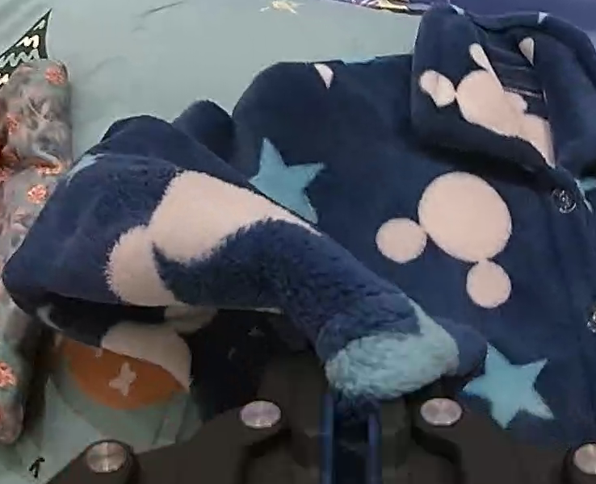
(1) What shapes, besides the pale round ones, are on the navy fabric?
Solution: light blue stars
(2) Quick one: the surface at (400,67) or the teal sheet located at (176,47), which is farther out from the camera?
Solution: The teal sheet located at (176,47).
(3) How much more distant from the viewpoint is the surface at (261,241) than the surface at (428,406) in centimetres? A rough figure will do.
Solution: 2 centimetres.
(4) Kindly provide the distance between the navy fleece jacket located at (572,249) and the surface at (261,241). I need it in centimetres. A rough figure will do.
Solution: Looks like 24 centimetres.
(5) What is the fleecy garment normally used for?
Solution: It is worn on the upper body to keep warm.
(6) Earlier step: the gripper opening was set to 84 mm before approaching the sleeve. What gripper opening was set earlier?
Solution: 84 mm
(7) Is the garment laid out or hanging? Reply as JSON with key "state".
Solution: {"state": "laid out"}
